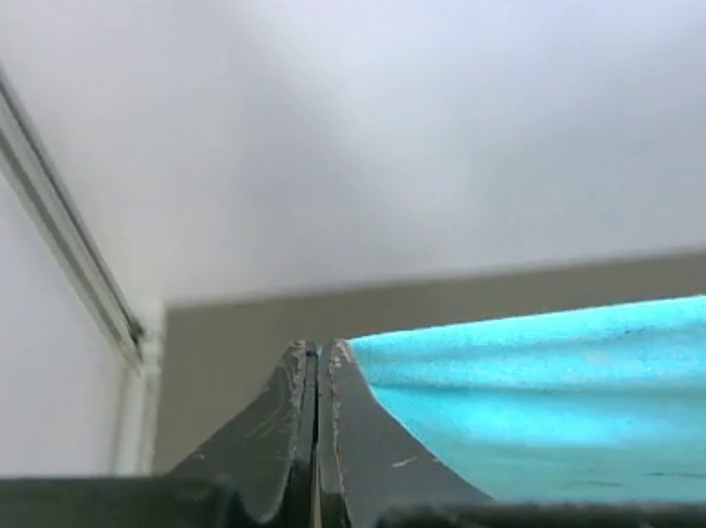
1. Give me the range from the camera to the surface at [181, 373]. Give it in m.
0.728
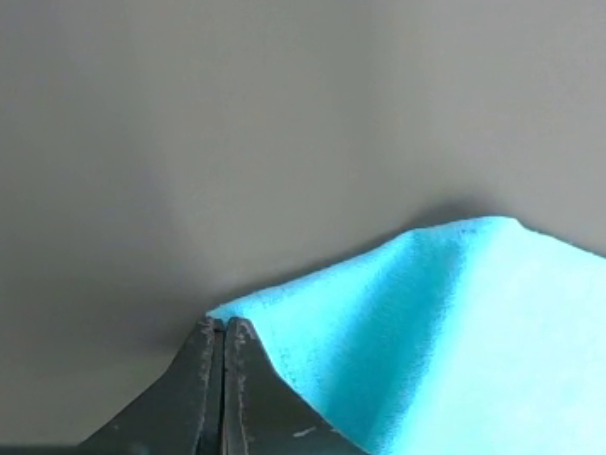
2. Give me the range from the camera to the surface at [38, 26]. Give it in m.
0.125
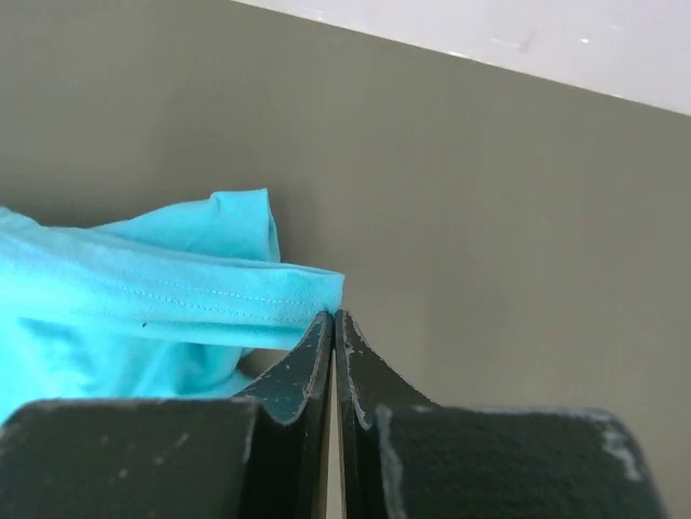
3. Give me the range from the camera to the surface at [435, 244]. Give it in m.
0.248
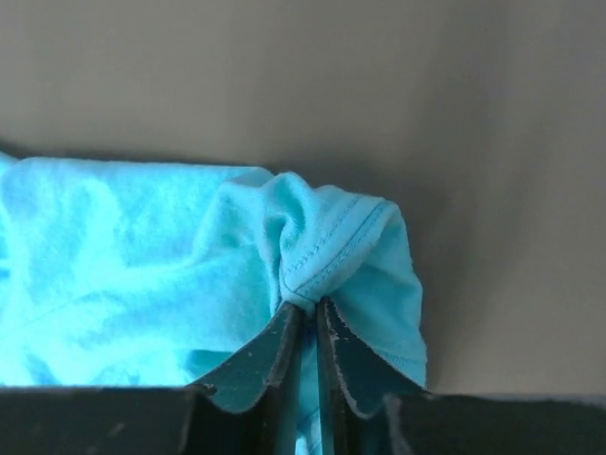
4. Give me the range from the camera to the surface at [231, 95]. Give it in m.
0.152
